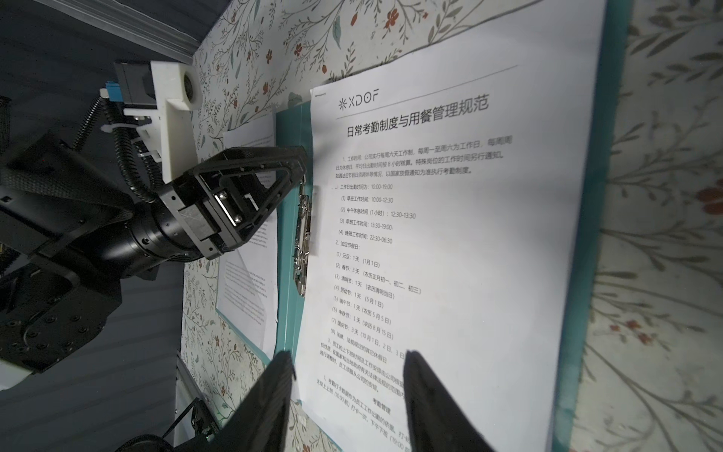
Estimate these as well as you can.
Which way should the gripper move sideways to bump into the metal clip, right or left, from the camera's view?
left
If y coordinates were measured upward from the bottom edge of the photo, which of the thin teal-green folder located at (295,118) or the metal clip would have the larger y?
the thin teal-green folder
